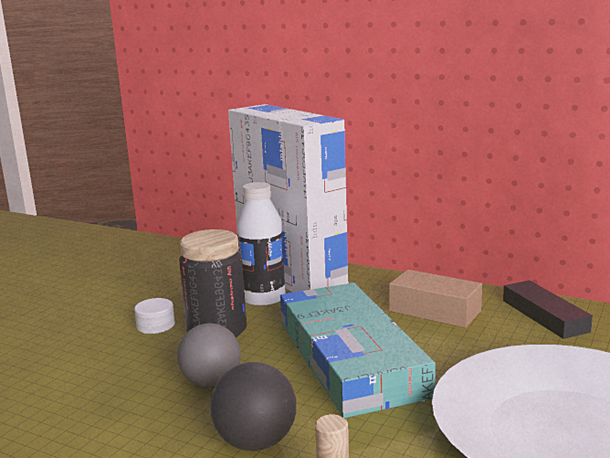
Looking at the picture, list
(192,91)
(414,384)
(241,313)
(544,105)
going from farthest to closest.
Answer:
(192,91) → (544,105) → (241,313) → (414,384)

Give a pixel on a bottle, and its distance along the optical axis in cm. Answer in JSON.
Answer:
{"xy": [260, 246], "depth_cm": 78.8}

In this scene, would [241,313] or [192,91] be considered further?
[192,91]

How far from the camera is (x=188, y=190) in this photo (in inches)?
57.92

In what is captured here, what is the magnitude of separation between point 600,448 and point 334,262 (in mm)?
361

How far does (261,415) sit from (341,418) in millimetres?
72

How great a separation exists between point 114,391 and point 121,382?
0.052ft

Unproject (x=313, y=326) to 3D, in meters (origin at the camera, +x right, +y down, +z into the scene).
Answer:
(0.008, 0.092, 0.674)

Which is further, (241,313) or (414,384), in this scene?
(241,313)

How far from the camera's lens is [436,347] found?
69.9 centimetres

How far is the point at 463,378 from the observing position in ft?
2.00

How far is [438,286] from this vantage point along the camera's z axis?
0.76 m

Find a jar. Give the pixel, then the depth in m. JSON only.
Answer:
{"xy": [213, 280], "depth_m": 0.699}

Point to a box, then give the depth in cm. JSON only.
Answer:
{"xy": [436, 298], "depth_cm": 74.4}

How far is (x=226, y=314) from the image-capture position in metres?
0.71

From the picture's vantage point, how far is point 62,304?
83.5cm

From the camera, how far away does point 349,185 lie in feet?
4.23

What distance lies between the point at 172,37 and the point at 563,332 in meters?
0.97

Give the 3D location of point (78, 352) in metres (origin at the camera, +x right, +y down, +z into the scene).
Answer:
(-0.227, 0.124, 0.721)

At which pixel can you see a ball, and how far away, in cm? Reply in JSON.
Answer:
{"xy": [253, 406], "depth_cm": 52.1}

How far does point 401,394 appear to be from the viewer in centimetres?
60.1
